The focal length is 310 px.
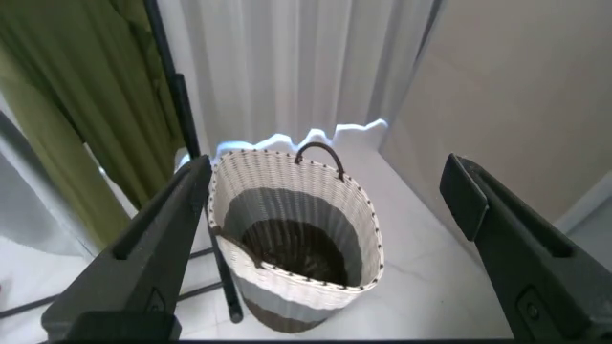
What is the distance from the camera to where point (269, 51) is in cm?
127.7

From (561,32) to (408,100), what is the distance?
613 millimetres

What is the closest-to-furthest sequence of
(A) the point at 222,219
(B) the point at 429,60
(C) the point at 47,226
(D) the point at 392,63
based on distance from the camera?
(C) the point at 47,226 → (A) the point at 222,219 → (B) the point at 429,60 → (D) the point at 392,63

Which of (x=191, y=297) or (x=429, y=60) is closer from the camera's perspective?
(x=191, y=297)

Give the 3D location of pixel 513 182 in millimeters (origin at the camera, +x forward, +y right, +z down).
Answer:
(1009, 683, 40)

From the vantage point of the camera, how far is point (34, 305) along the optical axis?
973 mm

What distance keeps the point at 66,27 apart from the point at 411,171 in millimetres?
1327

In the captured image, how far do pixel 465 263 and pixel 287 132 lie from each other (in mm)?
997

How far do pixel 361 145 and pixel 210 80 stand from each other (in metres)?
0.837

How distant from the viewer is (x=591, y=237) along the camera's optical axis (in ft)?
2.839

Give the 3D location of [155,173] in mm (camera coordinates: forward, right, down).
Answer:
(625, -305, 7)

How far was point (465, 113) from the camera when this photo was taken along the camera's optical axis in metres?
1.139

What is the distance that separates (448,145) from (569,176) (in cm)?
42.6

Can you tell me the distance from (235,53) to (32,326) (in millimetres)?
1137

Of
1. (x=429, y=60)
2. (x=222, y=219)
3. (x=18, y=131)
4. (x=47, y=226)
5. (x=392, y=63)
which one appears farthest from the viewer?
(x=392, y=63)

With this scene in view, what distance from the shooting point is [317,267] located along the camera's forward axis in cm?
103.1

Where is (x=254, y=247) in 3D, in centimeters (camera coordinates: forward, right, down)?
(104.1, -17.1, 25.8)

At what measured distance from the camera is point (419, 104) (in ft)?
4.417

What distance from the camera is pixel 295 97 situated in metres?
1.428

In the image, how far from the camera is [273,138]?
1630 millimetres

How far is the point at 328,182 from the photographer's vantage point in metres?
0.884

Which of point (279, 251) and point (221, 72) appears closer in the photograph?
point (279, 251)

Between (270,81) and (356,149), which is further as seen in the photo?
(356,149)
